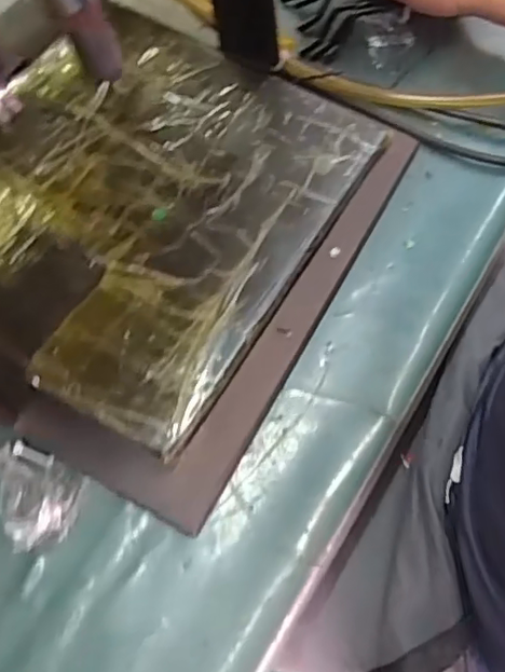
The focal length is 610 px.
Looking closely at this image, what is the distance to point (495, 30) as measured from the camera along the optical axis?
0.513 meters

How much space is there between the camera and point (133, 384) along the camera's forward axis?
1.439 ft

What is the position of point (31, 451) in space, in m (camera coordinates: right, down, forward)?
(-0.138, 0.070, 0.462)

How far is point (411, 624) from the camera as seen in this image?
474mm

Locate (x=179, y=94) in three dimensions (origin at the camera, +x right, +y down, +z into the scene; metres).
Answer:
(-0.059, -0.204, 0.508)

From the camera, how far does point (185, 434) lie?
17.33 inches

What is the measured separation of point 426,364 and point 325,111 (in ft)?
0.736

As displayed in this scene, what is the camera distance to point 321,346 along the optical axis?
46.5cm

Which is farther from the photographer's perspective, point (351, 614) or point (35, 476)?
point (351, 614)

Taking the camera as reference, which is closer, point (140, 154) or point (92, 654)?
point (92, 654)

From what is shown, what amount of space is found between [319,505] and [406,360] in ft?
0.385

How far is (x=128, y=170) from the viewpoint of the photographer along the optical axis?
0.493 meters

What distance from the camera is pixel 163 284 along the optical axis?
0.464 m

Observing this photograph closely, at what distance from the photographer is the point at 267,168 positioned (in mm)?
477

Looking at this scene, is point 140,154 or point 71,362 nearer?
point 71,362

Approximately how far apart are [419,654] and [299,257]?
0.992ft

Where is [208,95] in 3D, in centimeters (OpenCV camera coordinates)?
(-3.5, -20.4, 50.8)

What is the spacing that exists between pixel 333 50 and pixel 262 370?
30.8 centimetres

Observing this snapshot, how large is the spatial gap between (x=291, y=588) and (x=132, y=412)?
152 mm

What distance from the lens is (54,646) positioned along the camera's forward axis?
1.434 feet
